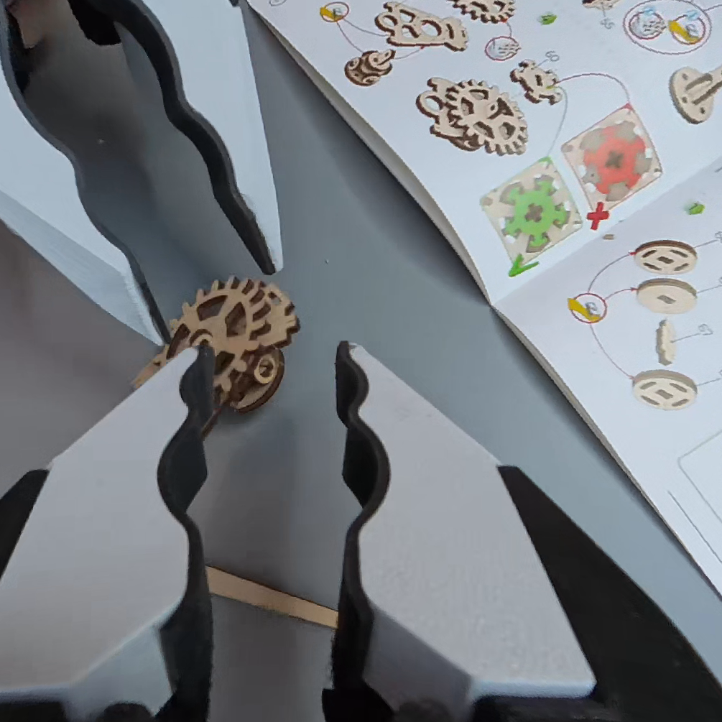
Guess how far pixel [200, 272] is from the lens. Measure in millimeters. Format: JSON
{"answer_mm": 192}

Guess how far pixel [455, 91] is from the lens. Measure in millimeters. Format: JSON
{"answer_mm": 194}

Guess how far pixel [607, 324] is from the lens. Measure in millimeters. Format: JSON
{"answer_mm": 182}

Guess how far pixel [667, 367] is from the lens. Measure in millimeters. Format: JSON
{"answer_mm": 180}

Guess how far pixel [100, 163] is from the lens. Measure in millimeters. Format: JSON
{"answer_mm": 205}

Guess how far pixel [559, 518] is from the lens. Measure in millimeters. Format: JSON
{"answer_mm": 88}

